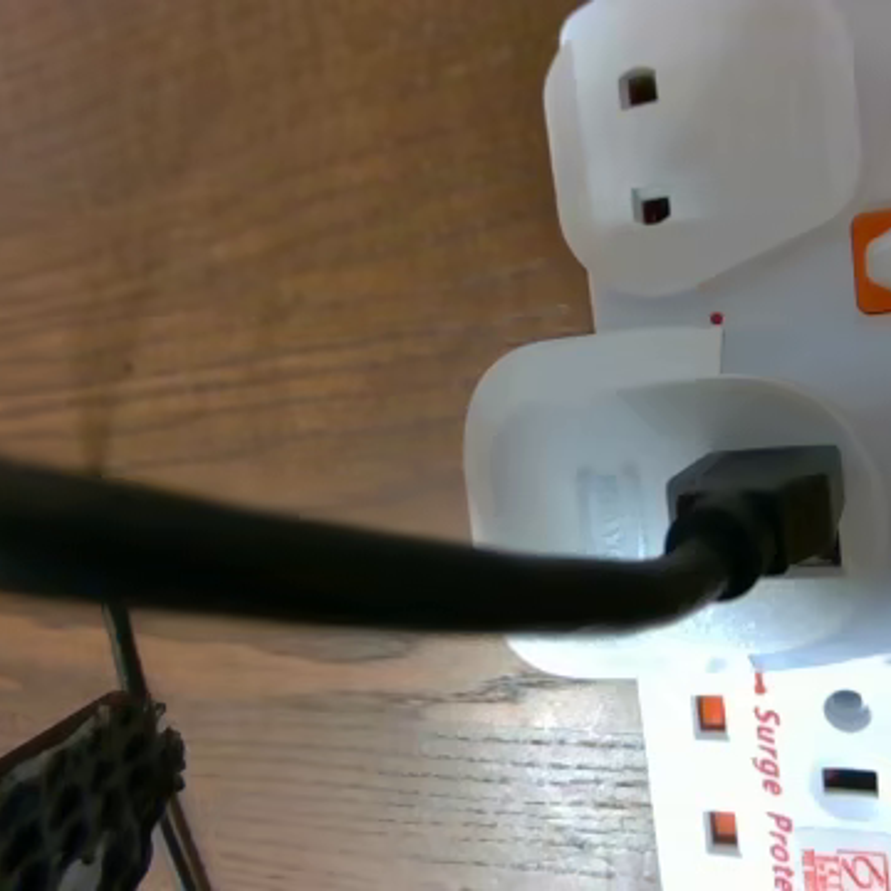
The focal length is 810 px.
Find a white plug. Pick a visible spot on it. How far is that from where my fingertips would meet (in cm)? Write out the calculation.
Where the fingertips would meet: at (528, 737), depth ≈ 9.5 cm
White plug: at (699, 90), depth ≈ 12.5 cm
Ahead = object depth - fingertip depth = 12.5 - 9.5 = 3.0 cm
Right of the fingertips ≈ 2.7 cm
Down from the fingertips ≈ -9.0 cm
Distance = sqrt(ahead^2 + right^2 + down^2) = sqrt(3.0^2 + 2.7^2 + (-9.0)^2) = 9.9 cm
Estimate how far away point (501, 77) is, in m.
0.17
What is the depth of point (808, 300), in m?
0.13
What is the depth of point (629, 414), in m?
0.11
